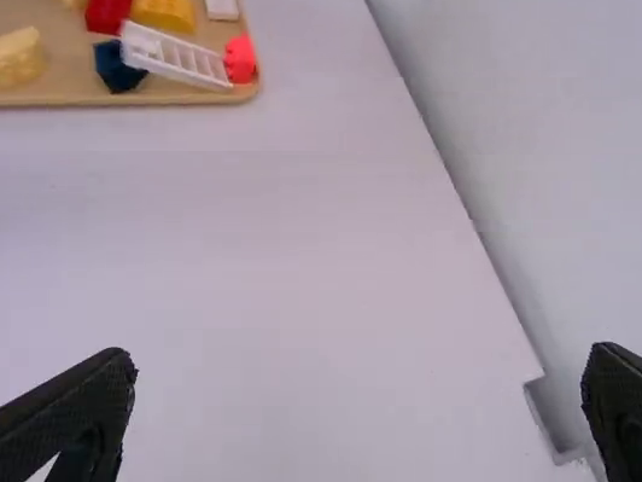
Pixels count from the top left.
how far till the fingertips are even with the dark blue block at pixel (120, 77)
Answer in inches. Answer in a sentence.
The forward distance from the fingertips along the gripper's axis to the dark blue block at pixel (120, 77) is 13.3 in.
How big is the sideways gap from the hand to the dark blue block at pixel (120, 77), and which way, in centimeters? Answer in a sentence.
The arm's lateral step to align the jaws with the dark blue block at pixel (120, 77) is 20.7 cm left.
